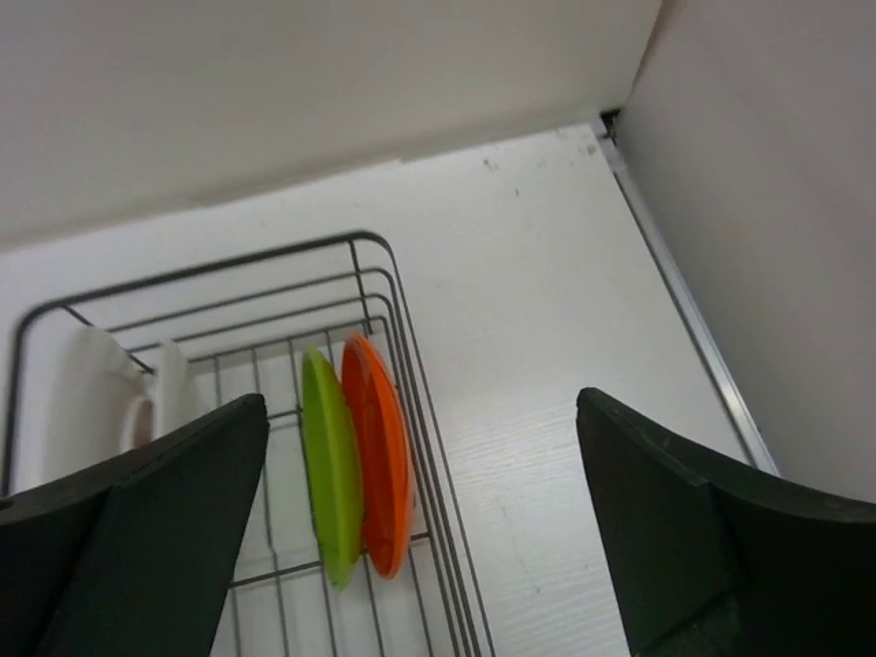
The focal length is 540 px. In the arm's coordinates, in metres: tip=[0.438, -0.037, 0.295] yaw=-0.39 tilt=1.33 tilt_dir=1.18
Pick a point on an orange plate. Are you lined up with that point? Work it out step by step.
Orange plate: pixel (370, 390)
Going straight down, the gripper lands at: (450, 521)
Error right in the picture: about -0.039 m
Error up in the picture: about 0.054 m
Picture right, in the arm's axes = (cos(yaw), sin(yaw)) = (cos(-0.39), sin(-0.39)) = (0.925, -0.380)
Picture up, in the arm's axes = (-sin(yaw), cos(yaw)) = (0.380, 0.925)
Move = error right * picture right + error up * picture up = -0.039 * (0.925, -0.380) + 0.054 * (0.380, 0.925) = (-0.016, 0.065) m
New position = tip + move = (0.438, -0.037) + (-0.016, 0.065) = (0.422, 0.028) m
Length of the move = sqrt((-0.016)^2 + 0.065^2) = 0.067 m
Lined up (within 0.02 m)? 0.067 >= 0.02, so no
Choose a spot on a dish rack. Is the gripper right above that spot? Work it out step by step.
Dish rack: pixel (244, 315)
Going straight down, the gripper lands at: (450, 521)
Error right in the picture: about -0.172 m
Error up in the picture: about 0.171 m
Picture right, in the arm's axes = (cos(yaw), sin(yaw)) = (cos(-0.39), sin(-0.39)) = (0.925, -0.380)
Picture up, in the arm's axes = (-sin(yaw), cos(yaw)) = (0.380, 0.925)
Move = error right * picture right + error up * picture up = -0.172 * (0.925, -0.380) + 0.171 * (0.380, 0.925) = (-0.094, 0.224) m
New position = tip + move = (0.438, -0.037) + (-0.094, 0.224) = (0.344, 0.187) m
Length of the move = sqrt((-0.094)^2 + 0.224^2) = 0.243 m
Lined up (within 0.02 m)? 0.243 >= 0.02, so no
